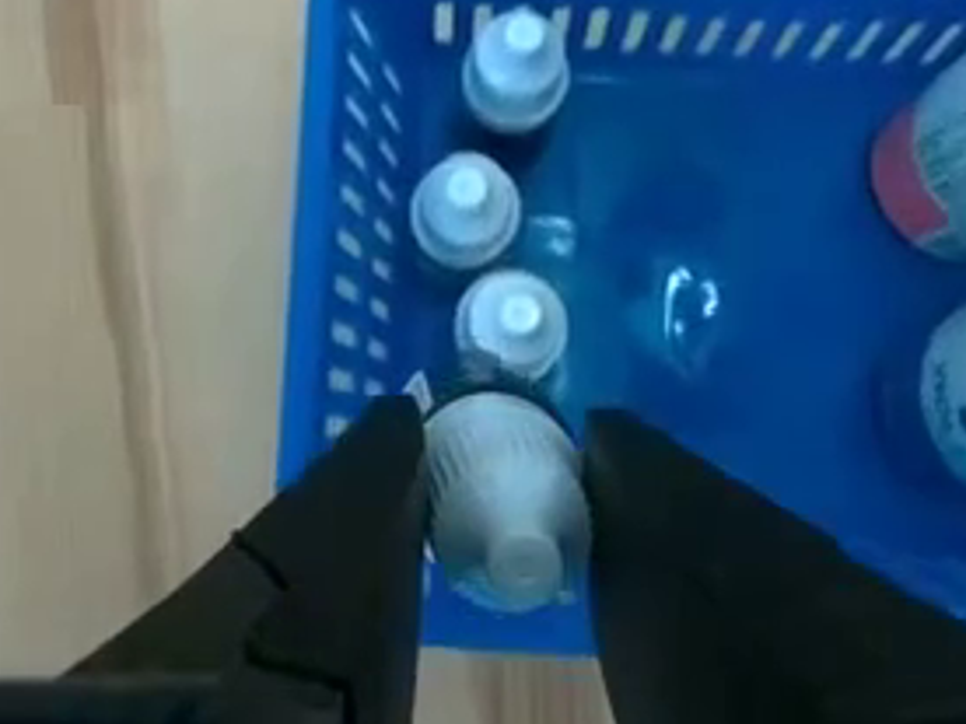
gripper opening for the tiny white-capped bottle at (463, 201) ... 1.9 cm.
